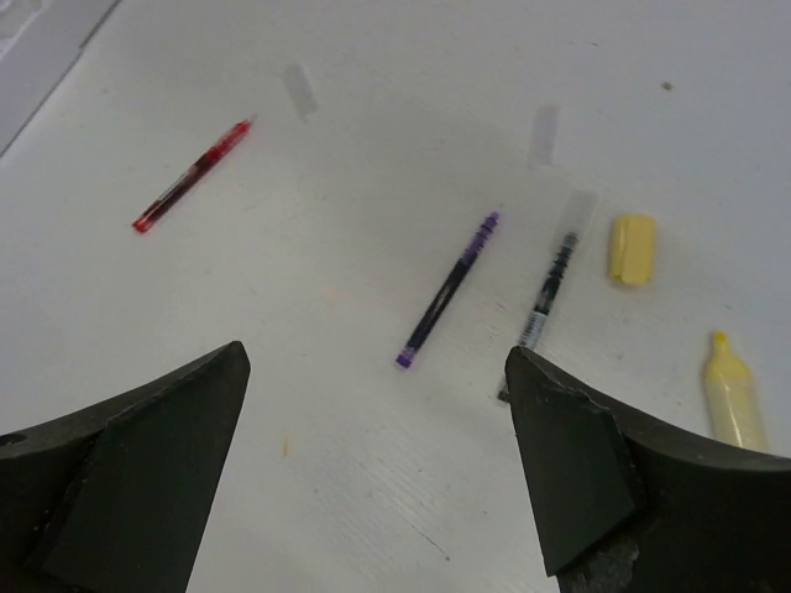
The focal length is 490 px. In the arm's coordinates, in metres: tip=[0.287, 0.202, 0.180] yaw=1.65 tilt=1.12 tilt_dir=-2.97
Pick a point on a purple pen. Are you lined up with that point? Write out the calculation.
Purple pen: at (467, 258)
Where the gripper would land if lowered vertically: (431, 386)
Offset right in the image ≈ 0.024 m
Offset up in the image ≈ 0.080 m
Image right, in the arm's axes = (cos(yaw), sin(yaw)) = (cos(1.65), sin(1.65)) = (-0.079, 0.997)
Image up, in the arm's axes = (-sin(yaw), cos(yaw)) = (-0.997, -0.079)
Move = offset right × image right + offset up × image up = 0.024 × (-0.079, 0.997) + 0.080 × (-0.997, -0.079) = (-0.082, 0.018) m
New position = tip + move = (0.287, 0.202) + (-0.082, 0.018) = (0.205, 0.220) m
Length of the move = √((-0.082)² + 0.018²) = 0.084 m
Lined up (within 0.02 m)? 0.084 ≥ 0.02, so no
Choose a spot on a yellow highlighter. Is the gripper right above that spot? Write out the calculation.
Yellow highlighter: at (734, 410)
Where the gripper would land if lowered vertically: (431, 386)
Offset right in the image ≈ 0.168 m
Offset up in the image ≈ -0.014 m
Image right, in the arm's axes = (cos(yaw), sin(yaw)) = (cos(1.65), sin(1.65)) = (-0.079, 0.997)
Image up, in the arm's axes = (-sin(yaw), cos(yaw)) = (-0.997, -0.079)
Move = offset right × image right + offset up × image up = 0.168 × (-0.079, 0.997) + (-0.014) × (-0.997, -0.079) = (0.001, 0.169) m
New position = tip + move = (0.287, 0.202) + (0.001, 0.169) = (0.288, 0.371) m
Length of the move = √(0.001² + 0.169²) = 0.169 m
Lined up (within 0.02 m)? 0.169 ≥ 0.02, so no
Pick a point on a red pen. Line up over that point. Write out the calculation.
Red pen: at (237, 132)
Where the gripper would land if lowered vertically: (431, 386)
Offset right in the image ≈ -0.142 m
Offset up in the image ≈ 0.186 m
Image right, in the arm's axes = (cos(yaw), sin(yaw)) = (cos(1.65), sin(1.65)) = (-0.079, 0.997)
Image up, in the arm's axes = (-sin(yaw), cos(yaw)) = (-0.997, -0.079)
Move = offset right × image right + offset up × image up = -0.142 × (-0.079, 0.997) + 0.186 × (-0.997, -0.079) = (-0.174, -0.156) m
New position = tip + move = (0.287, 0.202) + (-0.174, -0.156) = (0.113, 0.046) m
Length of the move = √((-0.174)² + (-0.156)²) = 0.234 m
Lined up before the move (within 0.02 m)? 0.234 ≥ 0.02, so no
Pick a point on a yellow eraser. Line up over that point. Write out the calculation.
Yellow eraser: at (630, 241)
Where the gripper would land if lowered vertically: (431, 386)
Offset right in the image ≈ 0.121 m
Offset up in the image ≈ 0.084 m
Image right, in the arm's axes = (cos(yaw), sin(yaw)) = (cos(1.65), sin(1.65)) = (-0.079, 0.997)
Image up, in the arm's axes = (-sin(yaw), cos(yaw)) = (-0.997, -0.079)
Move = offset right × image right + offset up × image up = 0.121 × (-0.079, 0.997) + 0.084 × (-0.997, -0.079) = (-0.093, 0.114) m
New position = tip + move = (0.287, 0.202) + (-0.093, 0.114) = (0.194, 0.316) m
Length of the move = √((-0.093)² + 0.114²) = 0.147 m
Lined up before the move (within 0.02 m)? 0.147 ≥ 0.02, so no
